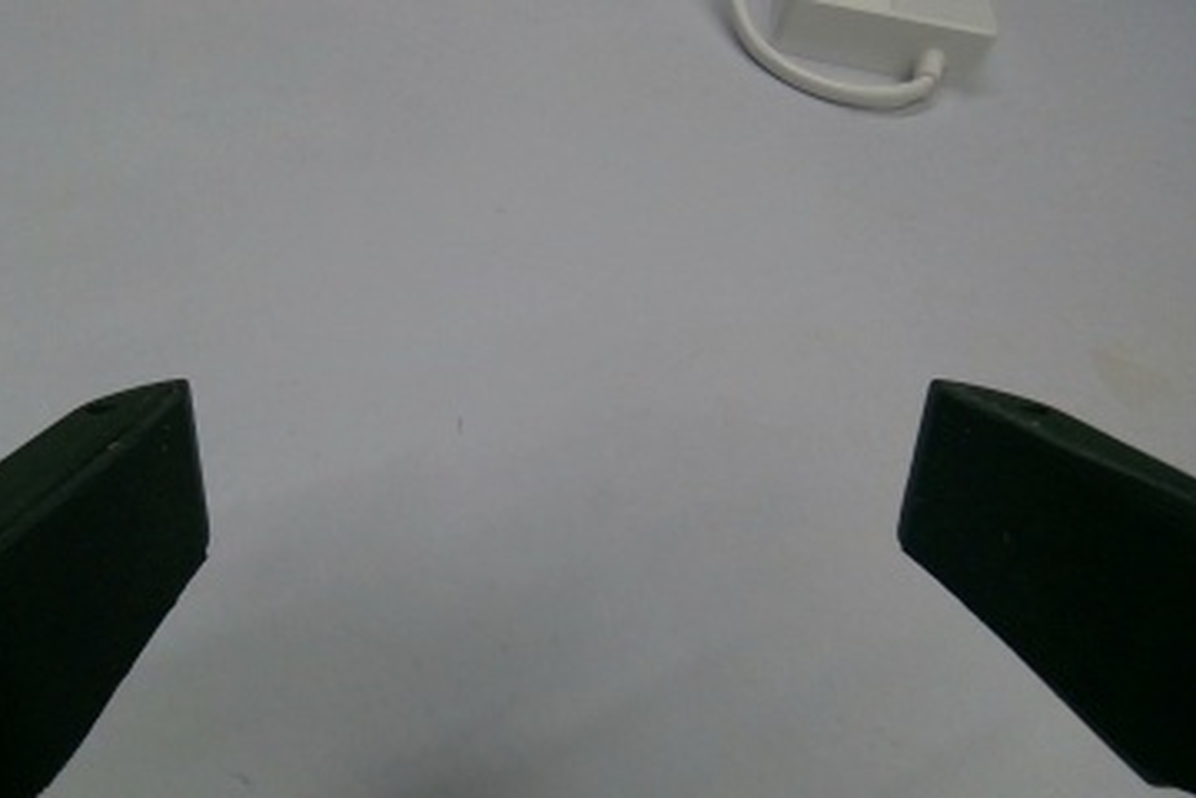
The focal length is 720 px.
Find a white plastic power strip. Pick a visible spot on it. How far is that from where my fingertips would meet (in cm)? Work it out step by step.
Where the fingertips would meet: pixel (569, 412), depth ~ 11.2 cm
White plastic power strip: pixel (908, 41), depth ~ 30.2 cm
Forward = object depth - fingertip depth = 30.2 - 11.2 = 19.0 cm
Right of the fingertips ~ 16.1 cm
Down from the fingertips ~ -15.3 cm
Straight-line distance = sqrt(forward**2 + right**2 + down**2) = sqrt(19.0**2 + 16.1**2 + (-15.3)**2) = 29.2 cm
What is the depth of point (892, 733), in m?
0.141
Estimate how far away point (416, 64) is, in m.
0.284
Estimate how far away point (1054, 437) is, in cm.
7.4
